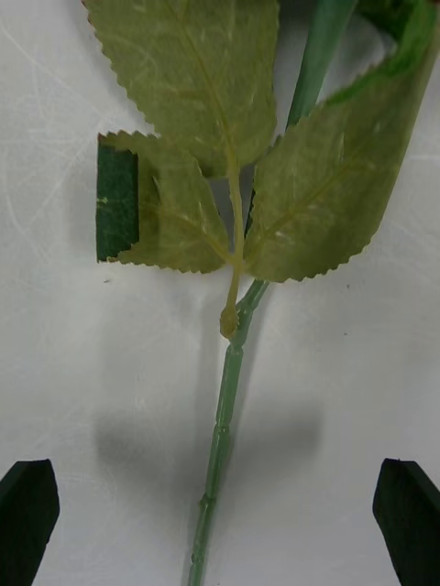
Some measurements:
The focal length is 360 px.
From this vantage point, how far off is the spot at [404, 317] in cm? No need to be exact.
12 cm

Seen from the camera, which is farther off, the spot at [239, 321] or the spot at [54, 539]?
The spot at [54, 539]

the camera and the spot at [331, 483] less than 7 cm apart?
No

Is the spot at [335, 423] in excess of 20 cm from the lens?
No

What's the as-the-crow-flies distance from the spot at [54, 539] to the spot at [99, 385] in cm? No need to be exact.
7 cm

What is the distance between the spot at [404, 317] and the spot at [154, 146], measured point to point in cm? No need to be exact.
9 cm

